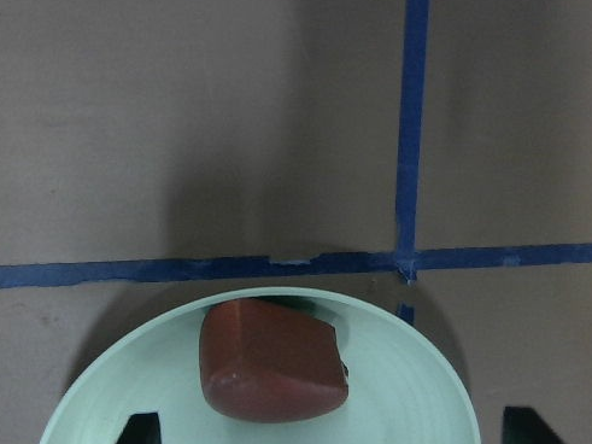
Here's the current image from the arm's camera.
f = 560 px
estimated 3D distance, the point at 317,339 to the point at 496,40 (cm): 14.5
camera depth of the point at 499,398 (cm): 28.4
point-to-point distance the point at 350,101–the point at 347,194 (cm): 3.9
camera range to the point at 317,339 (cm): 22.2
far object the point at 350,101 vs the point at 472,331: point at 472,331
